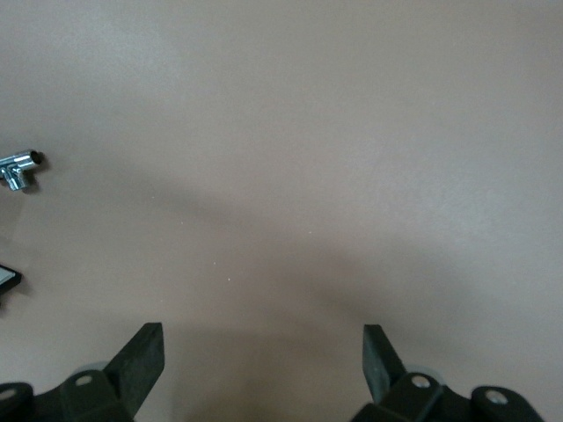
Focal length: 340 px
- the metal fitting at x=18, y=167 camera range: 0.357 m.
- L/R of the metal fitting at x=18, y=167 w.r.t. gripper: Left.
